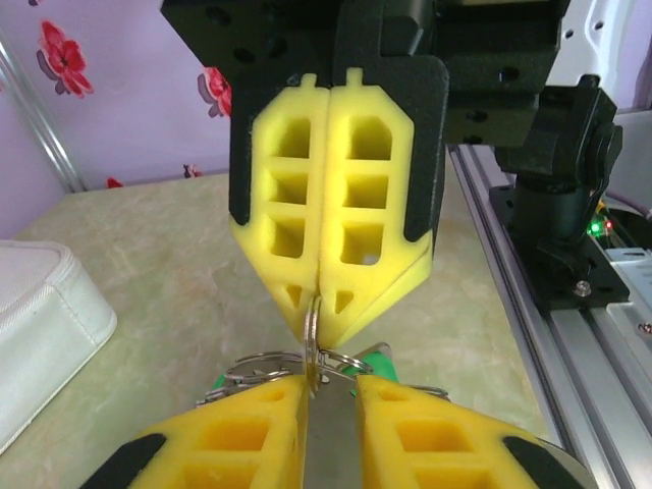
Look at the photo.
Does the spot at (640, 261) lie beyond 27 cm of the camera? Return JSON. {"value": true}
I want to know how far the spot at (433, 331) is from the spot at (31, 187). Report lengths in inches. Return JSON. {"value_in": 29.4}
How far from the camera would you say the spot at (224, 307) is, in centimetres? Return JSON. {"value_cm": 40.7}
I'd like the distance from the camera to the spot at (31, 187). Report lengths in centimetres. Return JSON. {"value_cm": 71.1}
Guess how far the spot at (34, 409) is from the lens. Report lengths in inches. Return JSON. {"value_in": 12.9}
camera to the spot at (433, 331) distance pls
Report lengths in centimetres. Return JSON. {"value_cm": 33.2}
